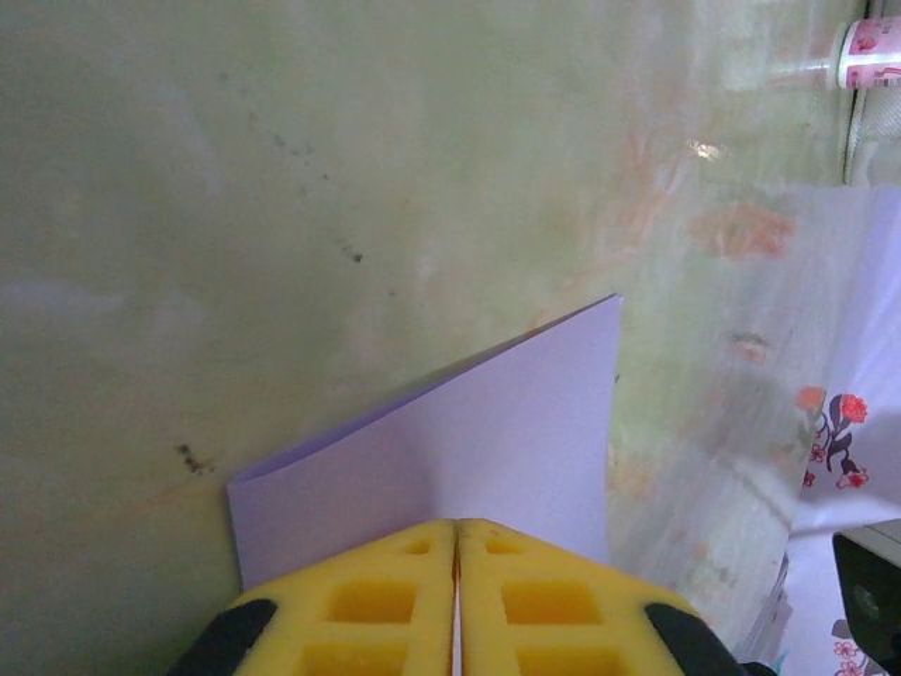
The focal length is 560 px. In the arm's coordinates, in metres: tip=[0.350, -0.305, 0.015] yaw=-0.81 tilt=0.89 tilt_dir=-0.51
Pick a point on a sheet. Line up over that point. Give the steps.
Sheet: at (479, 437)
Going straight down, the gripper lands at: (445, 504)
Offset right in the image ≈ 0.008 m
Offset up in the image ≈ 0.010 m
Image right, in the arm's axes = (cos(yaw), sin(yaw)) = (cos(-0.81), sin(-0.81)) = (0.689, -0.724)
Image up, in the arm's axes = (-sin(yaw), cos(yaw)) = (0.724, 0.689)
Move = offset right × image right + offset up × image up = 0.008 × (0.689, -0.724) + 0.010 × (0.724, 0.689) = (0.013, 0.001) m
Goal = tip + move = (0.350, -0.305) + (0.013, 0.001) = (0.363, -0.304) m
Distance to move = √(0.013² + 0.001²) = 0.013 m
Lined up already (within 0.02 m)? 0.013 < 0.02, so yes
